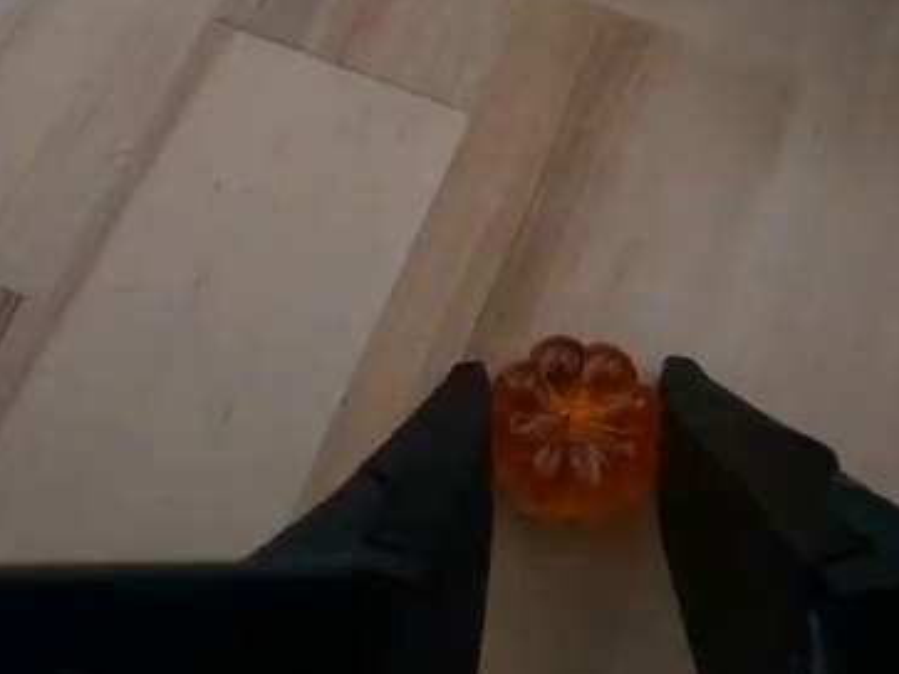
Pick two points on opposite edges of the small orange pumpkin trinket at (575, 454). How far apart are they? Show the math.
Physical size ≈ 2.3 cm
Edge pixels: (575, 340), (575, 519)
Size in pixels = 519 - 340 = 179 px
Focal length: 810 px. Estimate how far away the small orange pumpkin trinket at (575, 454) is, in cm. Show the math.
Depth = focal length × physical size / size in pixels = 810 × 2.3 / 179 = 10.4 cm
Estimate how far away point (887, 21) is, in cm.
12.9
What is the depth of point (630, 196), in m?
0.121
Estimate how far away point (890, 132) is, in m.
0.124
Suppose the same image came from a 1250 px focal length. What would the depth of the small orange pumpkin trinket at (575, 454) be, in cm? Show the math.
Depth = focal length × physical size / size in pixels = 1250 × 2.3 / 179 = 16.1 cm
